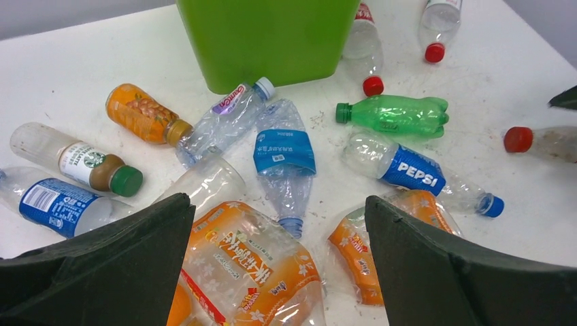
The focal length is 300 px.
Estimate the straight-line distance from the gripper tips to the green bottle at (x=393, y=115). 33.2 cm.
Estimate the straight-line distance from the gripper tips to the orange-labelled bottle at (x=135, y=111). 33.3 cm.
